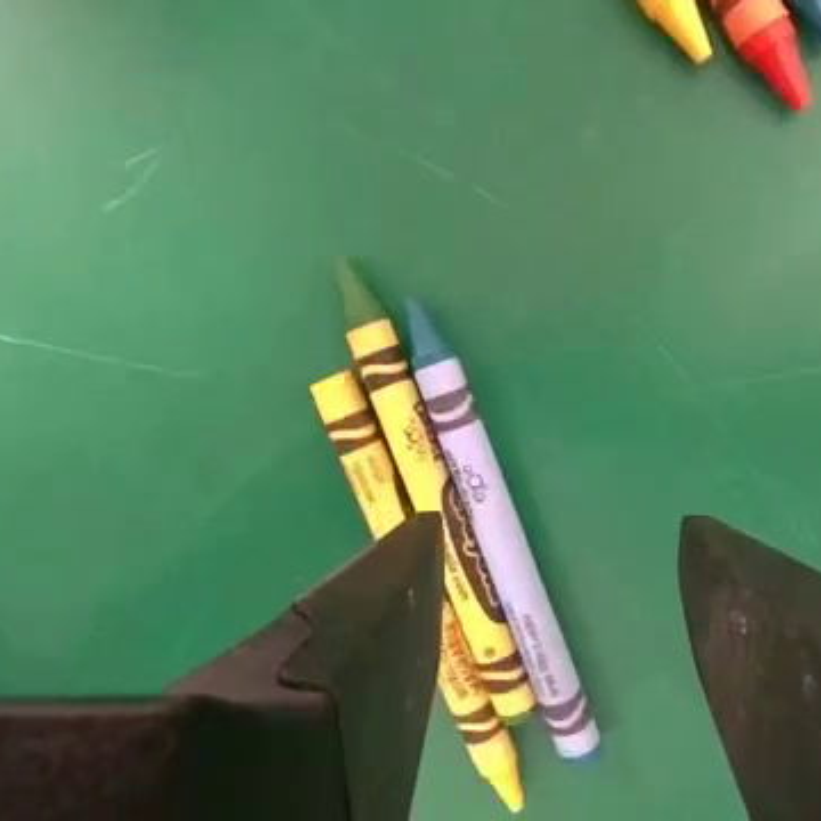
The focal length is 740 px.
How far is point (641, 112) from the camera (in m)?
0.12
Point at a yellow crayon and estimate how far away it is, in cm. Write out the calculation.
Location: (377, 350)
Edges: (343, 268), (522, 718)
Apparent size = √((522 − 343)² + (718 − 268)²) = 484 px
Real size ≈ 9.0 cm
Distance from the camera = focal length × real size / apparent size = 740 × 9.0 / 484 = 13.8 cm
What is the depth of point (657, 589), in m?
0.14
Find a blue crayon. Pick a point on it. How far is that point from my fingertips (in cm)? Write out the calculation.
Where the fingertips would meet: at (565, 546), depth ≈ 11.0 cm
Blue crayon: at (457, 425), depth ≈ 13.1 cm
Forward = object depth − fingertip depth = 13.1 − 11.0 = 2.1 cm
Right of the fingertips ≈ -1.7 cm
Down from the fingertips ≈ -1.8 cm
Distance = √(forward² + right² + down²) = √(2.1² + (-1.7)² + (-1.8)²) = 3.2 cm
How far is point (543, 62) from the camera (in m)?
0.12
